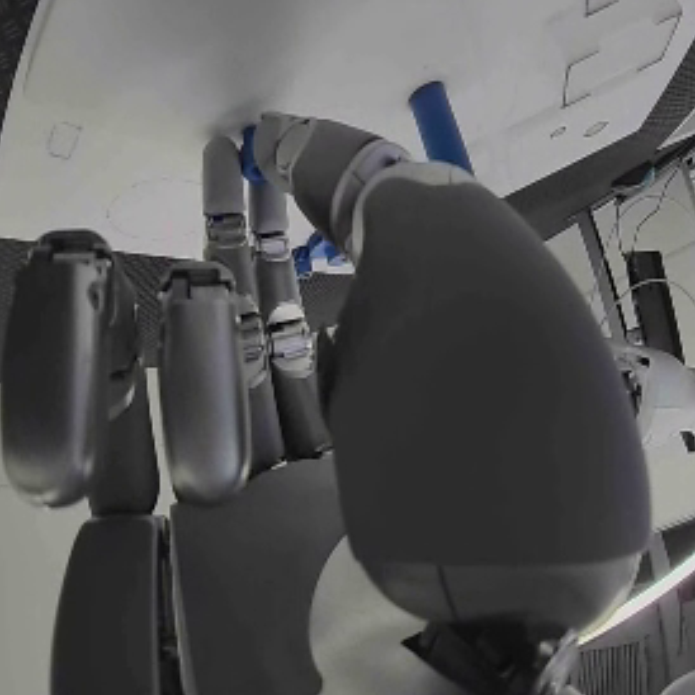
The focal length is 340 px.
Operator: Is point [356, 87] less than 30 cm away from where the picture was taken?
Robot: Yes.
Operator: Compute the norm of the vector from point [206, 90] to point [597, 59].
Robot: 17.7 cm.
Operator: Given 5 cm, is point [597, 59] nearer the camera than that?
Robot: No.
